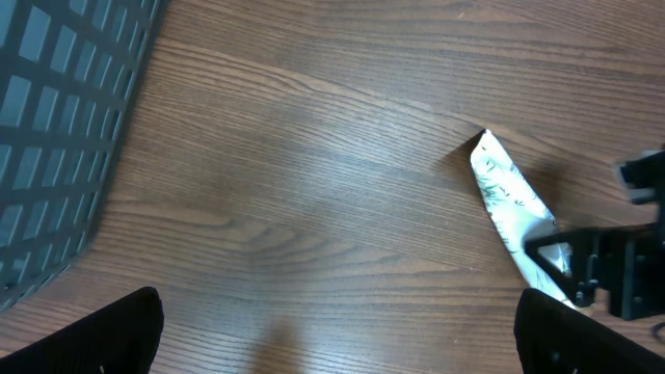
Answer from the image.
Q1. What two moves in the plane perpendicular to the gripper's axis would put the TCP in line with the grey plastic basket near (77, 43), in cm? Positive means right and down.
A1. (-15.4, -6.2)

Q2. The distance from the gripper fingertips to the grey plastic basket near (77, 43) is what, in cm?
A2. 22.3

